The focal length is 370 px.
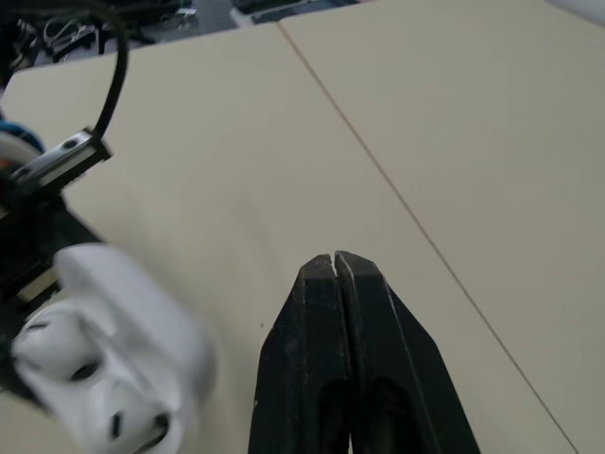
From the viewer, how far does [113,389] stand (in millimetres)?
89

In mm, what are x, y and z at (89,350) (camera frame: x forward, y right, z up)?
(93, -55, -31)

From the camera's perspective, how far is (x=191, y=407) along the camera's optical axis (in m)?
0.079

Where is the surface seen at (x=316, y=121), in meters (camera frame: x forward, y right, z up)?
(0.385, 0.013, 0.112)

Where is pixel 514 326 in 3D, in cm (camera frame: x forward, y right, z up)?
(22.8, 13.2, -6.2)

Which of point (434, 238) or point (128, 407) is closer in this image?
point (128, 407)

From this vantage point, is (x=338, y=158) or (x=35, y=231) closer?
(x=35, y=231)

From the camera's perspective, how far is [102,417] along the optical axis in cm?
8.5

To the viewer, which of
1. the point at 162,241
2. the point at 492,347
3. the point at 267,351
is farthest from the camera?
the point at 162,241

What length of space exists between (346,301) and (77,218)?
0.116m

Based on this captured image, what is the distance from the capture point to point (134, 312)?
0.272ft

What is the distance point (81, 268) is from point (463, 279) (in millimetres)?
232

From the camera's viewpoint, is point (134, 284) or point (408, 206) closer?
point (134, 284)

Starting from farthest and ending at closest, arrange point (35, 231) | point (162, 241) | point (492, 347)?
point (162, 241) → point (492, 347) → point (35, 231)

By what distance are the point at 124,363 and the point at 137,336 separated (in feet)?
0.042

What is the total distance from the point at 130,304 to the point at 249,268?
0.184 metres

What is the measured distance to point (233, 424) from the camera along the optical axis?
19.1cm

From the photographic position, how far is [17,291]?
5.34 inches

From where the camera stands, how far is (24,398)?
0.355 feet

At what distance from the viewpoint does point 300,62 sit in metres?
0.473

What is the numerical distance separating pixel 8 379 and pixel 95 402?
0.043 m

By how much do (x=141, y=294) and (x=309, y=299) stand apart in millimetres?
43

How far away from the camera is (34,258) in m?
0.140
